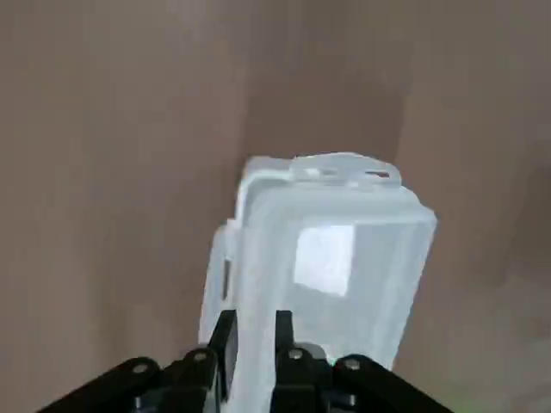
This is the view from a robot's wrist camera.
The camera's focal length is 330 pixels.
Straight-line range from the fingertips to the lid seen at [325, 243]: 0.232 m.
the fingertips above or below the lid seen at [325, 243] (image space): Below.
